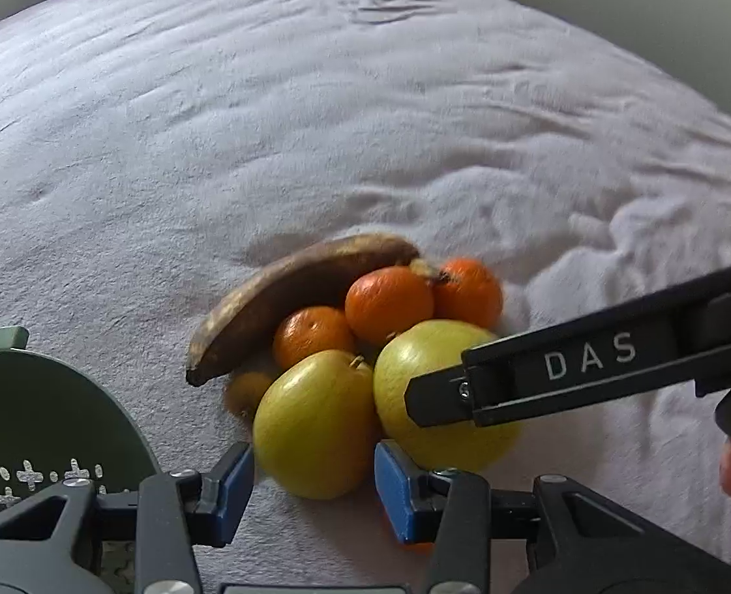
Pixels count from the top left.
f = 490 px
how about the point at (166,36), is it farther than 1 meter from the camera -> No.
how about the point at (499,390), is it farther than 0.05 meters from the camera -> Yes.
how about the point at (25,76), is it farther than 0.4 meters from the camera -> Yes.
